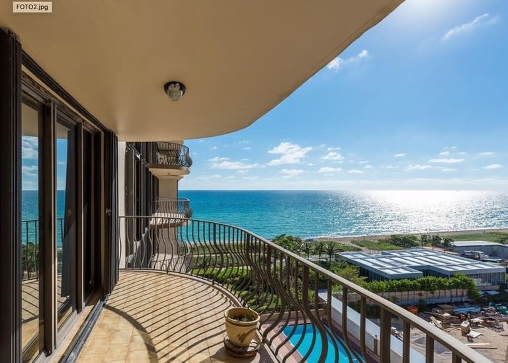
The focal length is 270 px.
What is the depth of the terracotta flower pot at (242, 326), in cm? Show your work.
Opposite edges: (242, 307), (242, 346)
Real size ~ 32.0 cm
Apparent size = 346 - 307 = 39 px
Depth = focal length * real size / apparent size = 270 * 32.0 / 39 = 221.5 cm
